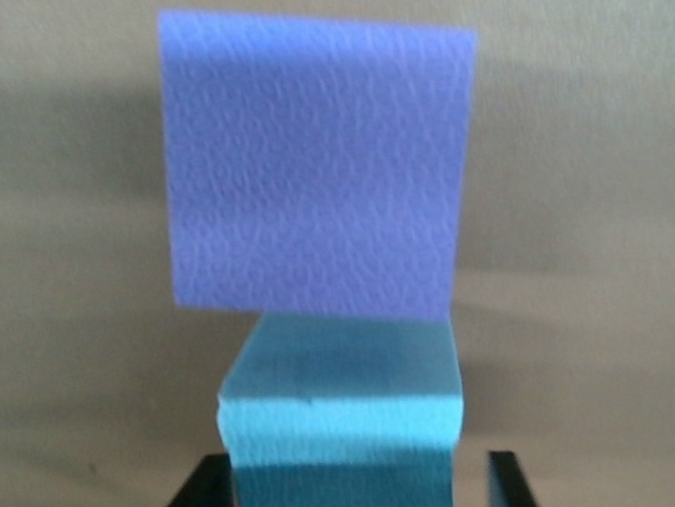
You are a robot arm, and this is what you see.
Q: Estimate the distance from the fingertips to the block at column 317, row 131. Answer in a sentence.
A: Measured at the fingertips, my distance to the block at column 317, row 131 is 4.0in.
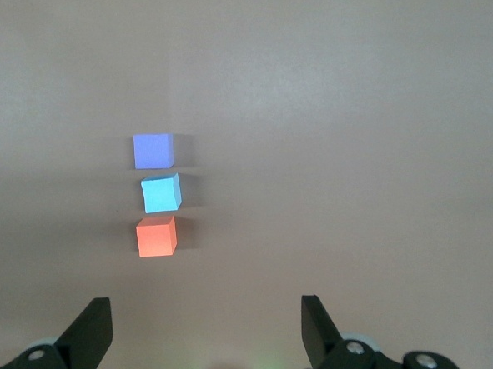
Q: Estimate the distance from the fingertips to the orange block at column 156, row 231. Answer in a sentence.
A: Measured at the fingertips, my distance to the orange block at column 156, row 231 is 17.6in.
